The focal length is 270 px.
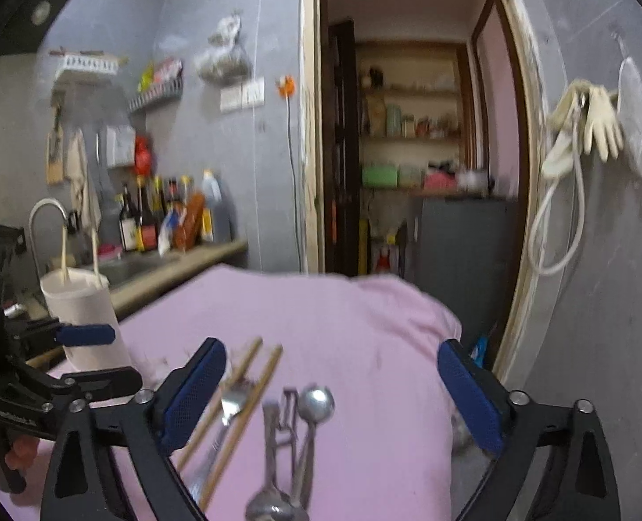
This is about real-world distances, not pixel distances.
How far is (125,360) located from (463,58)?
234.8cm

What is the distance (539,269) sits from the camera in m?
0.568

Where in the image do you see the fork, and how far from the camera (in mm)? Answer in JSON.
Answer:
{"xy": [226, 419], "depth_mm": 212}

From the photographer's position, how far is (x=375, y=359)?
0.293 meters

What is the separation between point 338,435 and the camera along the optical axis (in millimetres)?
195

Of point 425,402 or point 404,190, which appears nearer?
point 425,402

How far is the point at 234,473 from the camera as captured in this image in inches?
6.12

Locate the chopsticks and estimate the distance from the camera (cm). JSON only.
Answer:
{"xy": [244, 406], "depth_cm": 22.8}

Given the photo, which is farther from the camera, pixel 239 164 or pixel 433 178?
pixel 433 178

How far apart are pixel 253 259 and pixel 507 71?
153.7 centimetres

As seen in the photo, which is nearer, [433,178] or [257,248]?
[257,248]

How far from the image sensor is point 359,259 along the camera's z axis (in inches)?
72.11

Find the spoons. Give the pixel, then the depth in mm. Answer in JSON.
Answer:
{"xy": [308, 454], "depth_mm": 177}

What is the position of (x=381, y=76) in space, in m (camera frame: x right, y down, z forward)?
(0.450, -1.409, 1.673)

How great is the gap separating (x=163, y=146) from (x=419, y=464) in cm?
121.8

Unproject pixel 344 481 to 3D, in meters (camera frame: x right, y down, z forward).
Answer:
(0.016, 0.164, 0.150)

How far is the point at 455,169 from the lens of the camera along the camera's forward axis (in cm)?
168.7

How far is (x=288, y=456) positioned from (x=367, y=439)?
0.068 meters

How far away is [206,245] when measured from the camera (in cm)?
83.7

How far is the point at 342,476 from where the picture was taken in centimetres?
15.5

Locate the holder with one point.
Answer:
(86, 323)
